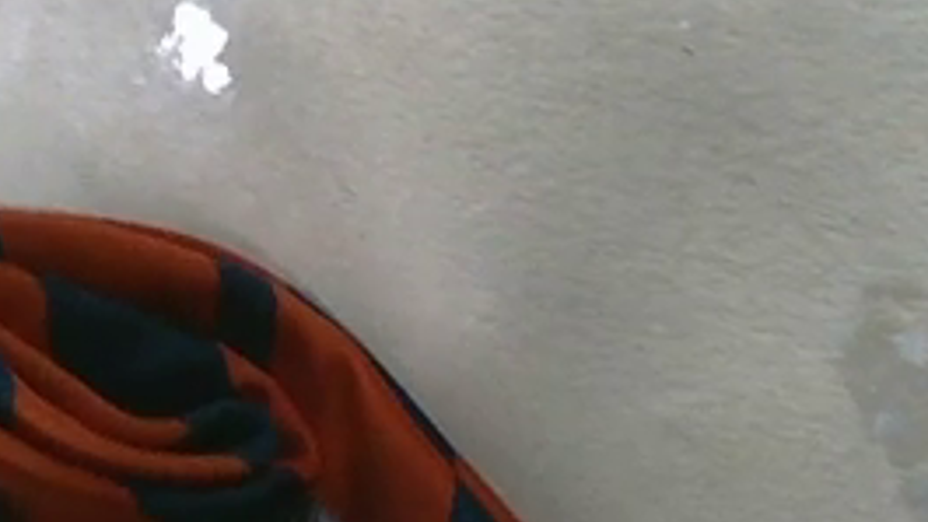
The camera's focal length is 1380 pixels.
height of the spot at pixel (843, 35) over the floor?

0mm

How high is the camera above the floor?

141mm

